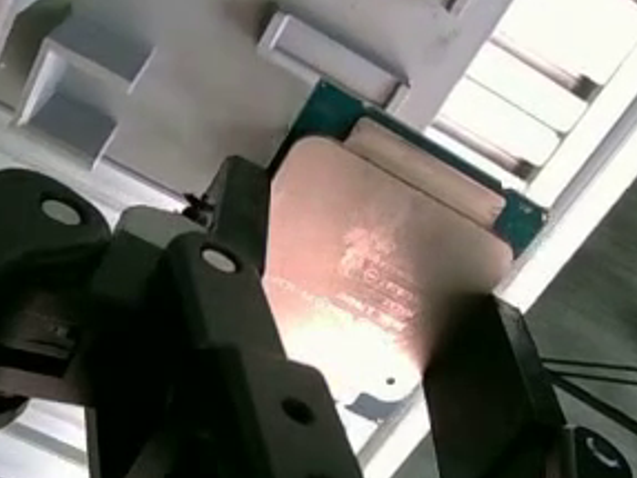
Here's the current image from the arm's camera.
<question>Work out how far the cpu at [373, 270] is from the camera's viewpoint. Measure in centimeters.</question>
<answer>14.8 cm</answer>
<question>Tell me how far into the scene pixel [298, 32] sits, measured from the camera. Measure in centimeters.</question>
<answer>33.2 cm</answer>
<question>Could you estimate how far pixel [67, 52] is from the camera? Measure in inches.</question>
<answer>12.1 in</answer>
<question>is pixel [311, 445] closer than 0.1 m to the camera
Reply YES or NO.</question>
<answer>YES</answer>
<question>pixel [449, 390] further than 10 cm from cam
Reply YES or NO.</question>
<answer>YES</answer>
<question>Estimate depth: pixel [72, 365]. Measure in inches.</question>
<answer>4.1 in</answer>
